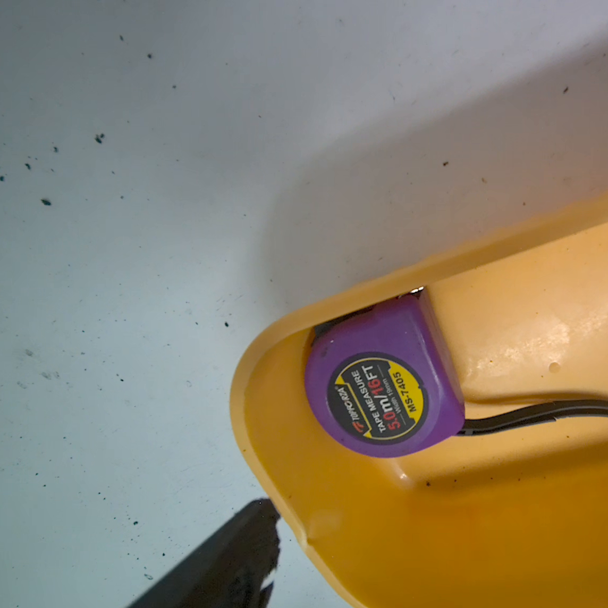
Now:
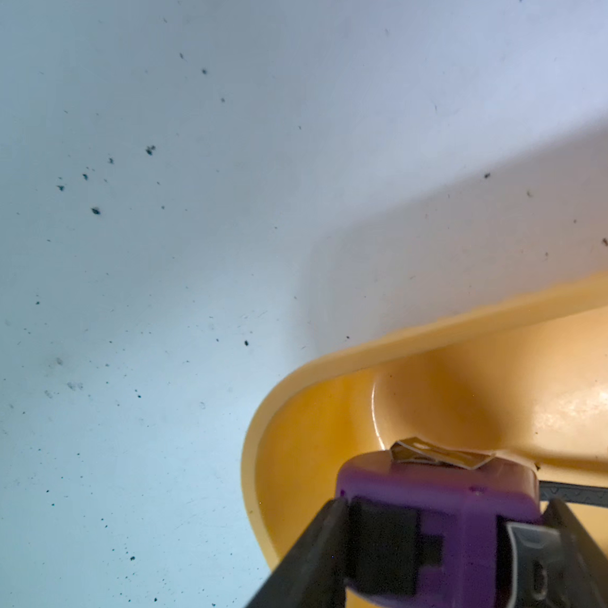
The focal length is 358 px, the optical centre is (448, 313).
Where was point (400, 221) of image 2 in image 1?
[355, 188]
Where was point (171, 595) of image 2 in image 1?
[180, 551]
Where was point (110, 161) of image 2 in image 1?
[55, 150]
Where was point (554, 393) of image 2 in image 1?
[504, 328]
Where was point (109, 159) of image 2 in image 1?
[53, 147]
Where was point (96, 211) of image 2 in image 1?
[46, 201]
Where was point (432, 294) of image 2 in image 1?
[391, 252]
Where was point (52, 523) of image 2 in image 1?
[48, 506]
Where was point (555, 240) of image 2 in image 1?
[494, 195]
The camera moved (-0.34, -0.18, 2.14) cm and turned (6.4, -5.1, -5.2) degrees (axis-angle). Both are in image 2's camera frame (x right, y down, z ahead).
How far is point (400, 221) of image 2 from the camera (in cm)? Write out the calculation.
Same point in image 1: (355, 188)
Lens distortion: small, but non-square pixels can throw off triangulation
Depth by eye: about 14.8 cm
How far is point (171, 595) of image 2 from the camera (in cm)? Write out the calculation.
Same point in image 1: (180, 551)
Lens distortion: small, but non-square pixels can throw off triangulation
Depth by eye: about 24.5 cm
